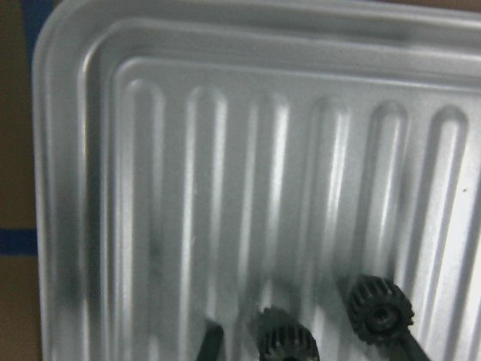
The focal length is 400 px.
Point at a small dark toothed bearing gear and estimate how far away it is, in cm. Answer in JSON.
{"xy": [380, 314], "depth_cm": 13.8}
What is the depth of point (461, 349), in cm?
14.9
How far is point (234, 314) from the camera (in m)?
0.145
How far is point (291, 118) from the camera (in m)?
0.130
